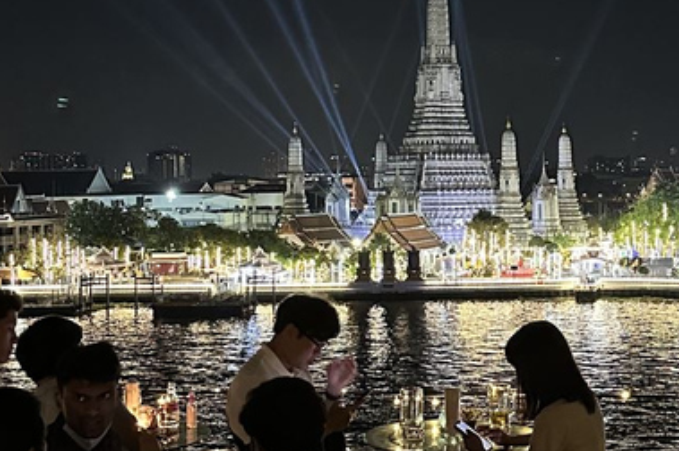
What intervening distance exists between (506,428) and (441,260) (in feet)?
183

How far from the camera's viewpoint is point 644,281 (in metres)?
49.7

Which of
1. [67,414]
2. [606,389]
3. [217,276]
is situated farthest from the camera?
[217,276]

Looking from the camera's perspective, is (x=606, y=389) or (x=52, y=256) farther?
(x=52, y=256)

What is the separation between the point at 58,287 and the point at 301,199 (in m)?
27.0

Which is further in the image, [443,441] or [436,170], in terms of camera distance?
[436,170]

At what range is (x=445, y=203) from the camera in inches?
2880

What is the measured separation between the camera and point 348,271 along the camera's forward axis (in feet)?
185

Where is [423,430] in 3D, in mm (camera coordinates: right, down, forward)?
(374, 911, 6199)

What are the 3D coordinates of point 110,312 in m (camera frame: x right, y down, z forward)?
(-7.53, 2.87, 46.59)

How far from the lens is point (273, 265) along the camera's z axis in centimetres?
5782

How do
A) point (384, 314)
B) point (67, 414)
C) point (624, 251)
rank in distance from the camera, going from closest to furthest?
point (67, 414), point (384, 314), point (624, 251)

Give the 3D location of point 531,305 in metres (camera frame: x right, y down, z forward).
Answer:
(6.25, 2.60, 45.40)

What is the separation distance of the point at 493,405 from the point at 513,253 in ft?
196

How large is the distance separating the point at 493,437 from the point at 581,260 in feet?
170

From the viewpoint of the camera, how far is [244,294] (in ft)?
152

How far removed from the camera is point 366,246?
2263 inches

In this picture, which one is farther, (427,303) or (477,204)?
(477,204)

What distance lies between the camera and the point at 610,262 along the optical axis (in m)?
58.6

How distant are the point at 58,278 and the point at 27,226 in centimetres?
1247

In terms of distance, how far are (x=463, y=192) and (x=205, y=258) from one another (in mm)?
17123

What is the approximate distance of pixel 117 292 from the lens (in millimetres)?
51924

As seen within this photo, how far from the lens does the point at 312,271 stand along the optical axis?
5832 centimetres
